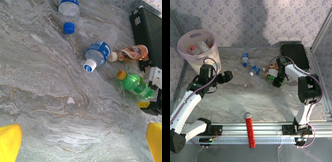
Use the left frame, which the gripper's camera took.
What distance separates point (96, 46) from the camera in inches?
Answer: 14.2 in, roughly.
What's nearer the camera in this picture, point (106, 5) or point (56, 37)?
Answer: Point (56, 37), I think.
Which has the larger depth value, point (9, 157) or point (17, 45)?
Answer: The more distant is point (17, 45).
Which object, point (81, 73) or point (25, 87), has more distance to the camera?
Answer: That's point (81, 73).
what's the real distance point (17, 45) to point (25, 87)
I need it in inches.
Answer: About 3.8 in, straight-line.
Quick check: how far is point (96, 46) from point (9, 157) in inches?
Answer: Roughly 12.8 in in a straight line.
